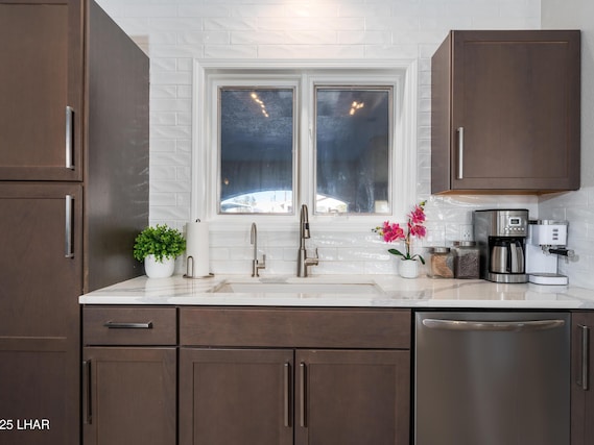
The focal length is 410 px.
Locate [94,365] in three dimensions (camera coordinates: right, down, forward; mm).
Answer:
(-811, 574, 1662)

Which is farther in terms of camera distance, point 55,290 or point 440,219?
point 440,219

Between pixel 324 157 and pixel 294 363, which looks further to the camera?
pixel 324 157

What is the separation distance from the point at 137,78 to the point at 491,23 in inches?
76.7

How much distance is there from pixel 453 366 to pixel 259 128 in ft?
5.29

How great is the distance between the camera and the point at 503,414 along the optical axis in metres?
1.56

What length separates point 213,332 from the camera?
1.64 meters

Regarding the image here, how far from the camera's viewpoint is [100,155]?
181cm

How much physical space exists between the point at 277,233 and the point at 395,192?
2.35 feet

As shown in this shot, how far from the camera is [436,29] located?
225 centimetres

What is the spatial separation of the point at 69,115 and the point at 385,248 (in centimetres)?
164

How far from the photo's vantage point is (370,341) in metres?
1.61

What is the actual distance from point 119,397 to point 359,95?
6.35 feet

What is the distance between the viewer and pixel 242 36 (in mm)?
2297

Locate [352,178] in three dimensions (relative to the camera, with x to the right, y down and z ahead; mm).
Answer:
(322, -254, 2361)

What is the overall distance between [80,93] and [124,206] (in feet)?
1.89

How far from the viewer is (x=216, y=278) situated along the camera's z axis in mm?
2156

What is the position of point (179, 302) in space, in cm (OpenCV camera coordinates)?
(-47, 32, 165)

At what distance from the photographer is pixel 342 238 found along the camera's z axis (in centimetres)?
229

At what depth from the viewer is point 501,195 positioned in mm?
2217
